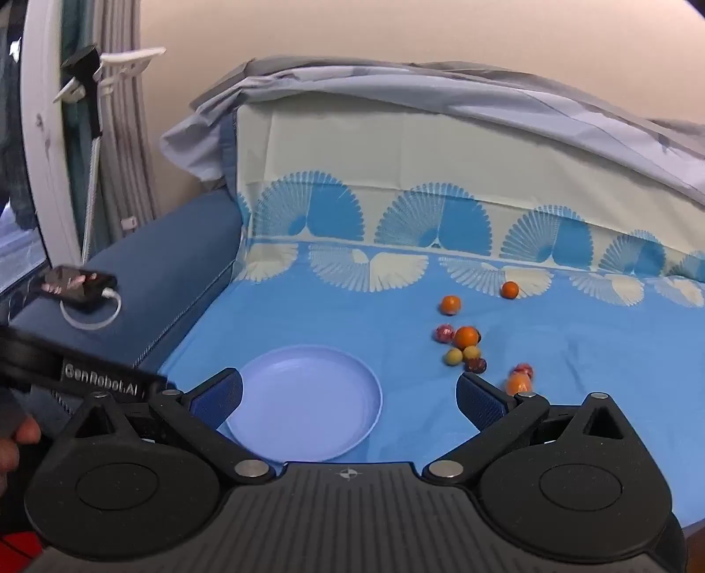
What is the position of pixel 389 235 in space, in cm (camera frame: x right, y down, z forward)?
(9.1, -13.7, 74.6)

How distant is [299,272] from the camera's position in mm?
721

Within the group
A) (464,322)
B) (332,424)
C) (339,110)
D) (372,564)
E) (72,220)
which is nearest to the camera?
(372,564)

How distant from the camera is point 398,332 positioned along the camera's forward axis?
1.772ft

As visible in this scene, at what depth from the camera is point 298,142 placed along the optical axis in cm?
69.8

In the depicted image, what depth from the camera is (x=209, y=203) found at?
703 mm

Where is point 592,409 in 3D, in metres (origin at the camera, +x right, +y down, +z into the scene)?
(0.068, 0.032, 0.070)

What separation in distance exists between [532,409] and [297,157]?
0.741 m

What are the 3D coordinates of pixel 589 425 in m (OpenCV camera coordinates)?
(0.065, 0.035, 0.067)

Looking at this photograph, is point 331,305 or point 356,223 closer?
point 331,305

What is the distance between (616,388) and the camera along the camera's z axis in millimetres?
373

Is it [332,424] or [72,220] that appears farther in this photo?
[72,220]

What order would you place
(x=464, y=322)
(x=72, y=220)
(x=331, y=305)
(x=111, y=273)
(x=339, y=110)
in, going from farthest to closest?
1. (x=72, y=220)
2. (x=339, y=110)
3. (x=331, y=305)
4. (x=464, y=322)
5. (x=111, y=273)

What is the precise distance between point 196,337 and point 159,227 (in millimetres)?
251

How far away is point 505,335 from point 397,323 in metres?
0.187

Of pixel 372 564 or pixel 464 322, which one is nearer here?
pixel 372 564

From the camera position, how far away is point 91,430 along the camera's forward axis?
0.064m

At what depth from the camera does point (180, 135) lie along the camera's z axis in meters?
0.678

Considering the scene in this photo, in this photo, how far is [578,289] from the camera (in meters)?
0.615

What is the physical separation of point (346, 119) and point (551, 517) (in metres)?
0.765

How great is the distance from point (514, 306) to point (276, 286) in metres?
0.481

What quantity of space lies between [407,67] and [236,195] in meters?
0.521

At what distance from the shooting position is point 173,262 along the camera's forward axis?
51.4 cm
